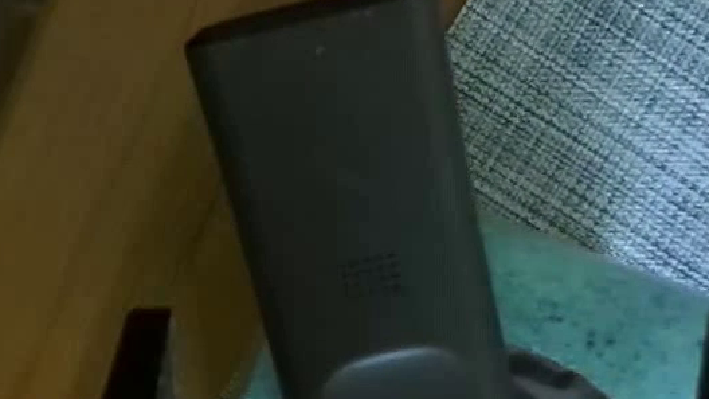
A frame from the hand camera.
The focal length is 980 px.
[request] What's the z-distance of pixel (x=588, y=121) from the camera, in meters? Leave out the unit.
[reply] 0.355
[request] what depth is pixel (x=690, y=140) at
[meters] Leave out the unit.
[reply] 0.356
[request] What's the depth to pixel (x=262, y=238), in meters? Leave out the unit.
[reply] 0.197
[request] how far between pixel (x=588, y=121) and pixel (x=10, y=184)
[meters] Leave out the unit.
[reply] 0.207
